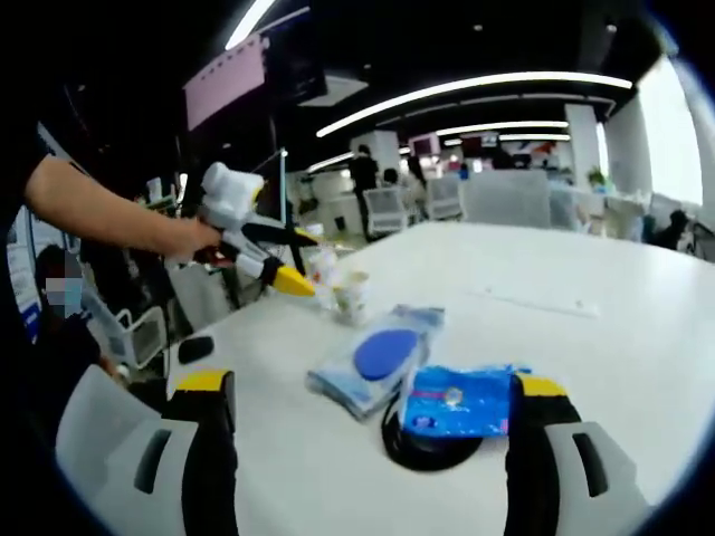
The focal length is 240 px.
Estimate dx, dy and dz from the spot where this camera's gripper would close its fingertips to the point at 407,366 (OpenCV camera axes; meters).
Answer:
(0.040, 0.072, 0.170)

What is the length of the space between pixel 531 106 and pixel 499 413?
651.5cm

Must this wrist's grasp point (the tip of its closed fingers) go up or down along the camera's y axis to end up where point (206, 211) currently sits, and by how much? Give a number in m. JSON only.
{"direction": "up", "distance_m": 0.129}

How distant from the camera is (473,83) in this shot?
2.680m

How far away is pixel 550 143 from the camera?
12.299ft

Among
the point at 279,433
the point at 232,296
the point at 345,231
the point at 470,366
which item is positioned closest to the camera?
the point at 279,433

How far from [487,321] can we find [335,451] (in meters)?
0.303

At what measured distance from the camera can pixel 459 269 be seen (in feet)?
1.850

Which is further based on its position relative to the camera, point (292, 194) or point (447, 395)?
point (292, 194)

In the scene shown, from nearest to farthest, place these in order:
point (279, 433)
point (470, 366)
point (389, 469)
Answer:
point (389, 469) < point (279, 433) < point (470, 366)

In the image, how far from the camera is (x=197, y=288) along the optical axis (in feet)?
4.798

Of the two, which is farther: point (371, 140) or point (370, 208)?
point (371, 140)

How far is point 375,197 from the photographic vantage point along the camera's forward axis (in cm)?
263.0

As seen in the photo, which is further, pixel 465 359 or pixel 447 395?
pixel 465 359

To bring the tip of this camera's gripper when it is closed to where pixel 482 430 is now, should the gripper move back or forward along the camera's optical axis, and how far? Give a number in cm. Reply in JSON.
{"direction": "forward", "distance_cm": 3.2}

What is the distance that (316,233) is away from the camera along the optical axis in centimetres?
45.1

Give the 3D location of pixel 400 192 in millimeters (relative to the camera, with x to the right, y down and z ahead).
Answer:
(351, -874, 2502)

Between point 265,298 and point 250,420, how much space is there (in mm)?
413

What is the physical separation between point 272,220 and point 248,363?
9.82 inches

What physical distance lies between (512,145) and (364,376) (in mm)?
6319

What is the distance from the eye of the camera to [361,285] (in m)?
0.397

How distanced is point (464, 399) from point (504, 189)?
1.170 metres

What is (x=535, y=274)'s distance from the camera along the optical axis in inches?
17.99

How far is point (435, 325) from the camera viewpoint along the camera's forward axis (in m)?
0.358

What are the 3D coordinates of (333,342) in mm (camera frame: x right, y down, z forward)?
(-60, 120, 388)

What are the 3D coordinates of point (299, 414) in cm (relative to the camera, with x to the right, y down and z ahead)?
(-8.6, 18.0, 24.9)

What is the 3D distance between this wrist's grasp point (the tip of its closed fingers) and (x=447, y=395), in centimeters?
12.0
